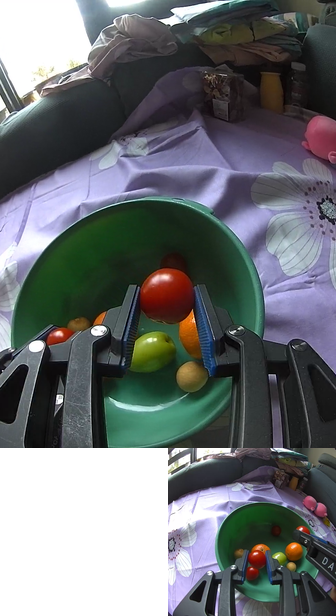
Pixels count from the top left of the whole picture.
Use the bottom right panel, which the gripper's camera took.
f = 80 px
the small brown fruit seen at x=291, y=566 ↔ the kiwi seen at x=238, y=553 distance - 117 millimetres
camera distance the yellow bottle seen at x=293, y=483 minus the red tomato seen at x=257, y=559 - 369 millimetres
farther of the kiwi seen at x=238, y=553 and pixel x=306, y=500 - pixel x=306, y=500
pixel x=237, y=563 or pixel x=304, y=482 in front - pixel x=237, y=563
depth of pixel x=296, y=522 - 177 millimetres
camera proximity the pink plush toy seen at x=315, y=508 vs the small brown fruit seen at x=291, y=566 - the small brown fruit
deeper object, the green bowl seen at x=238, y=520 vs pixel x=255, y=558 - the green bowl seen at x=238, y=520
